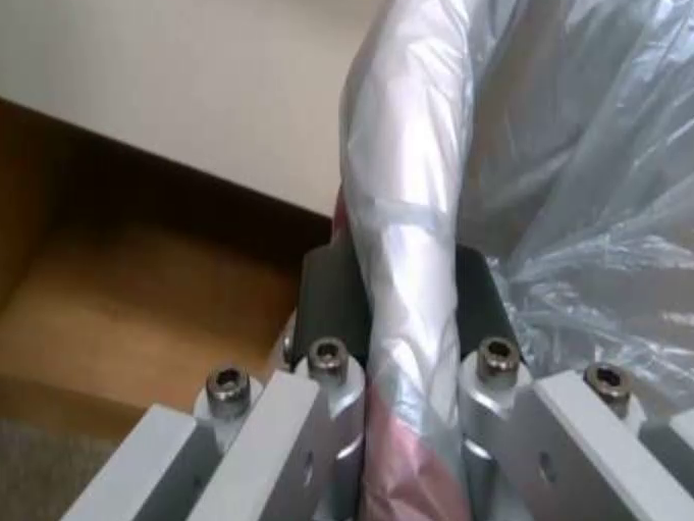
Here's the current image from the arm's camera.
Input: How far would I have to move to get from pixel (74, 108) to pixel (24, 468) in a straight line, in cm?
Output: About 28.8 cm.
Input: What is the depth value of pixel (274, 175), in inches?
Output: About 12.9 in.
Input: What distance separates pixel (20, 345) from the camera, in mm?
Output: About 452 mm.
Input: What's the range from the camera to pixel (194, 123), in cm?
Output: About 30.8 cm.
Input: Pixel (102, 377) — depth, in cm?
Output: About 46.4 cm.
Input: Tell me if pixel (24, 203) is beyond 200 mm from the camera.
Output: Yes.
